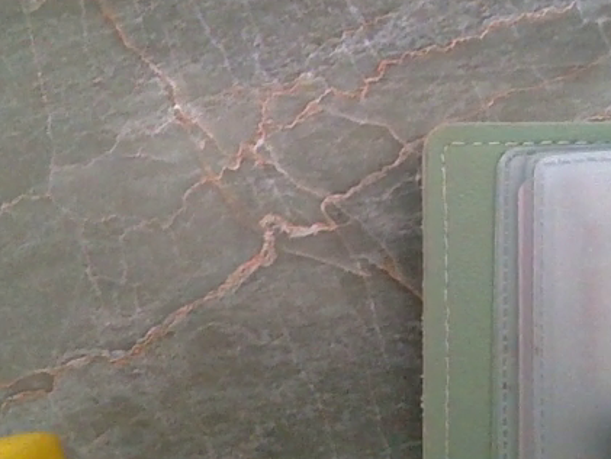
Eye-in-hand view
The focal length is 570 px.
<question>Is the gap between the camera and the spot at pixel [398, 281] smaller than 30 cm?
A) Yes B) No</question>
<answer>A) Yes</answer>
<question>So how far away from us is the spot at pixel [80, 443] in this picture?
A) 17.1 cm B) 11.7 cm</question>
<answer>B) 11.7 cm</answer>
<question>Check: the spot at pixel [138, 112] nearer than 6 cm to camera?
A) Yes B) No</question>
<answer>B) No</answer>
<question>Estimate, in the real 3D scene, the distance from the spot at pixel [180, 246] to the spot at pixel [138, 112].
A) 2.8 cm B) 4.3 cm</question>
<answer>A) 2.8 cm</answer>
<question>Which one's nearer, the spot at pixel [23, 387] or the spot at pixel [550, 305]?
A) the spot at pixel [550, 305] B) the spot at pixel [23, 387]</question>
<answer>A) the spot at pixel [550, 305]</answer>
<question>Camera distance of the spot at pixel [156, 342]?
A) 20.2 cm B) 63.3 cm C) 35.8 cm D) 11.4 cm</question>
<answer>D) 11.4 cm</answer>
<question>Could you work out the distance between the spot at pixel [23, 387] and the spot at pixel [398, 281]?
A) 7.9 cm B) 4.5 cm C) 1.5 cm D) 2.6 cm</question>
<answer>A) 7.9 cm</answer>
